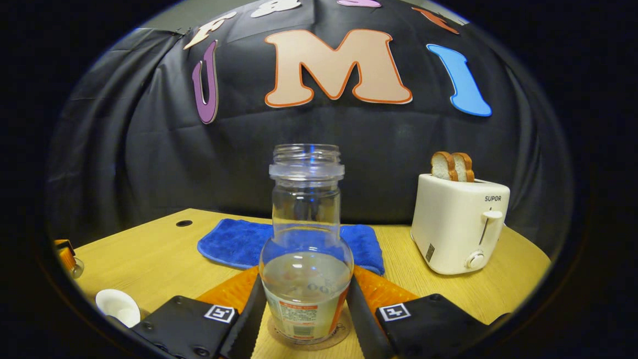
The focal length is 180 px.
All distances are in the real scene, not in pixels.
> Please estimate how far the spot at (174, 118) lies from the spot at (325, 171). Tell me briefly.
Close to 0.713 m.
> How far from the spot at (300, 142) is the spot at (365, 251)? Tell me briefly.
0.311 m
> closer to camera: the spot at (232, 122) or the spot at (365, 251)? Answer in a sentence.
Pretty sure it's the spot at (365, 251).
